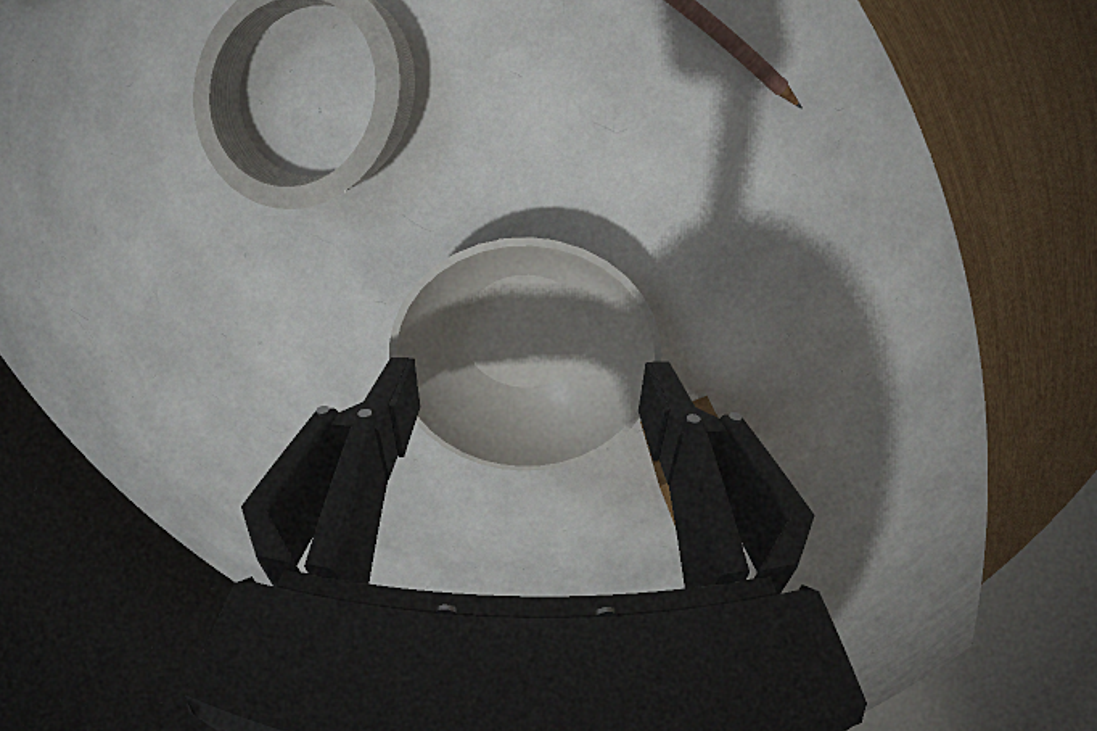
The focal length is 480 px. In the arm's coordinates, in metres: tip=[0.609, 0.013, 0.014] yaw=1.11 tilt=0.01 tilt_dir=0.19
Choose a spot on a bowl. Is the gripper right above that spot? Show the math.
Bowl: pixel (526, 353)
Going straight down, the gripper lands at: (529, 342)
Error right in the picture ~ -0.001 m
Error up in the picture ~ -0.006 m
Picture right, in the arm's axes = (cos(yaw), sin(yaw)) = (cos(1.11), sin(1.11)) = (0.445, 0.896)
Picture up, in the arm's axes = (-sin(yaw), cos(yaw)) = (-0.896, 0.445)
Move = error right * picture right + error up * picture up = -0.001 * (0.445, 0.896) + (-0.006) * (-0.896, 0.445) = (0.005, -0.004) m
Goal = tip + move = (0.609, 0.013) + (0.005, -0.004) = (0.614, 0.009) m
Length of the move = sqrt(0.005**2 + (-0.004)**2) = 0.006 m
Lined up (within 0.02 m)? 0.006 < 0.02, so yes
